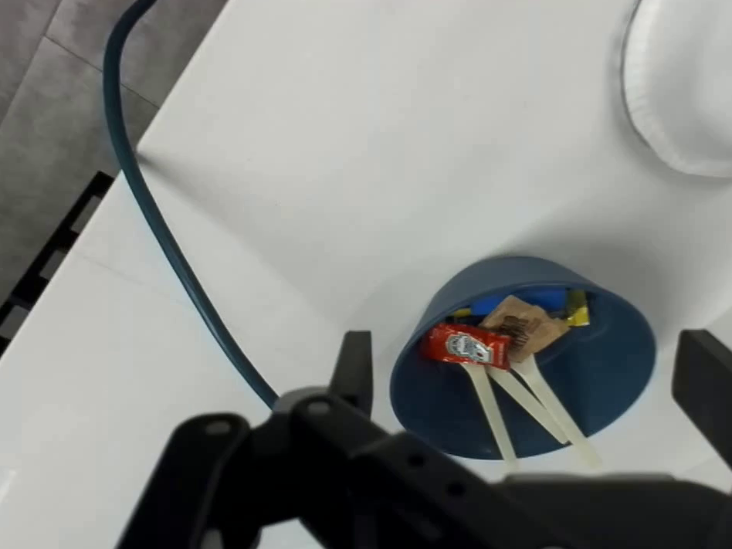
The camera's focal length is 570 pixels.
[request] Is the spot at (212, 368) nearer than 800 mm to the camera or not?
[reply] yes
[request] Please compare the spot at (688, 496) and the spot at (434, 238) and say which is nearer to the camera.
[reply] the spot at (688, 496)
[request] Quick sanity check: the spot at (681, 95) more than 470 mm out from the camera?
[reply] no
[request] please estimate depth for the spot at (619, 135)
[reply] 318 mm
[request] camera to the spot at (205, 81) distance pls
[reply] 302 mm
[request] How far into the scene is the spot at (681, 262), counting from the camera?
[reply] 381 mm
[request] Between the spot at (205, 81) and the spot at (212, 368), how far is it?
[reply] 227 mm
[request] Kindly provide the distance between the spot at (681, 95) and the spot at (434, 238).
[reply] 162 mm
